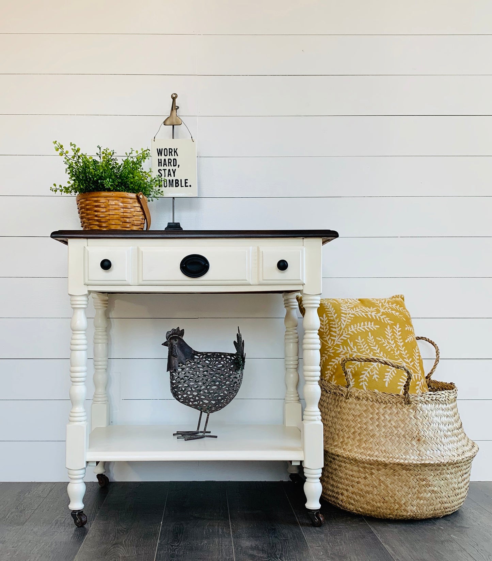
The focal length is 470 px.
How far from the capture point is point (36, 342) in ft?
5.41

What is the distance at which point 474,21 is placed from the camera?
172 cm

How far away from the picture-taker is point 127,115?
1.67m

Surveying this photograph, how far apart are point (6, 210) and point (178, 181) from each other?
2.05 feet

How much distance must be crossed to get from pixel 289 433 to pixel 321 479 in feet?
0.53

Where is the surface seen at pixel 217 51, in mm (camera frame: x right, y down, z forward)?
(-104, -827, 1678)

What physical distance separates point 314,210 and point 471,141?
636 mm

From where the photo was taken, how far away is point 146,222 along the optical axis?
148 cm

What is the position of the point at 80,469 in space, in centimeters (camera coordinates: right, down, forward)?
(-45, 52, 127)

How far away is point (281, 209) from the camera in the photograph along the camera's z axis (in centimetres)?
168

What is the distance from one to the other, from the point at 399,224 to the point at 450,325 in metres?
0.41

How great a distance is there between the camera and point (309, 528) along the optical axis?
1273mm

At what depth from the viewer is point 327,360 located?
148 centimetres

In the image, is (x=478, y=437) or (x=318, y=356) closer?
(x=318, y=356)

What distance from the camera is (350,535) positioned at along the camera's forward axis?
4.04 feet

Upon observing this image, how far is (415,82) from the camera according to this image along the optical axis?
5.60ft

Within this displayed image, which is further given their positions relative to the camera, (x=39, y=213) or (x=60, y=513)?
(x=39, y=213)

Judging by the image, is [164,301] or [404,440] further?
[164,301]

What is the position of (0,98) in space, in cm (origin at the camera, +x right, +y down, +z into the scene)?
(-87, -65, 166)

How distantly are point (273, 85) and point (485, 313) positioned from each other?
1.13m

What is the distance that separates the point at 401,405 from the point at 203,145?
109 centimetres
